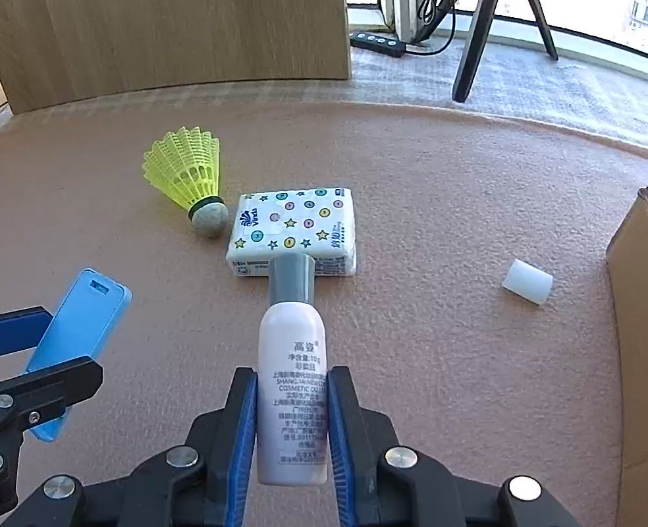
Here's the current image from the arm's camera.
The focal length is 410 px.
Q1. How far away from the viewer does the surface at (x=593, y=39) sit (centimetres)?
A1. 40.1 centimetres

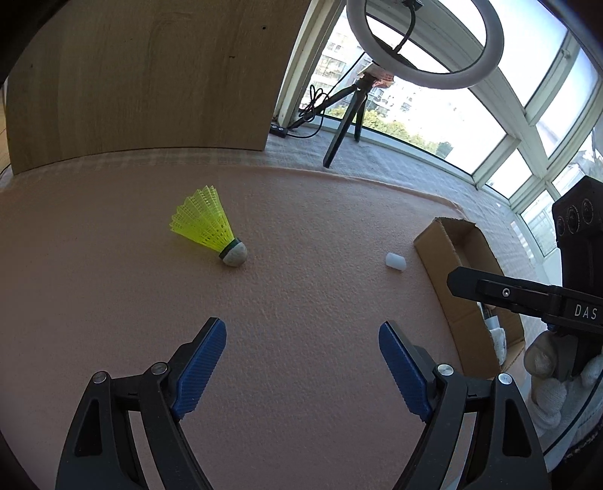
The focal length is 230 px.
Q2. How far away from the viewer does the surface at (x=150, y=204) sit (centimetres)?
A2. 23.3 centimetres

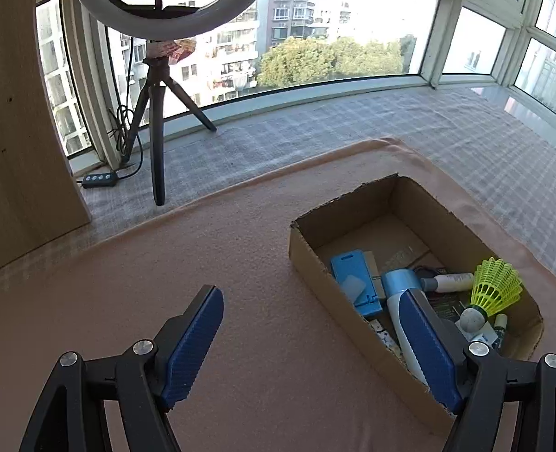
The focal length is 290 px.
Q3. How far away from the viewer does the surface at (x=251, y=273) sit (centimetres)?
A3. 31.0 centimetres

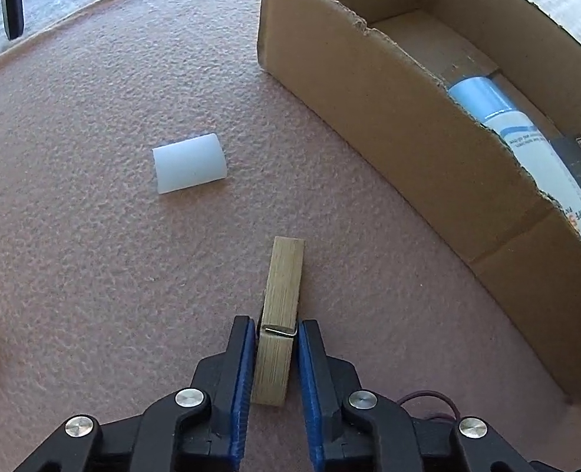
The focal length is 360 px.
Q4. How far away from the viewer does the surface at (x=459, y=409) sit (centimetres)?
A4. 12.4 centimetres

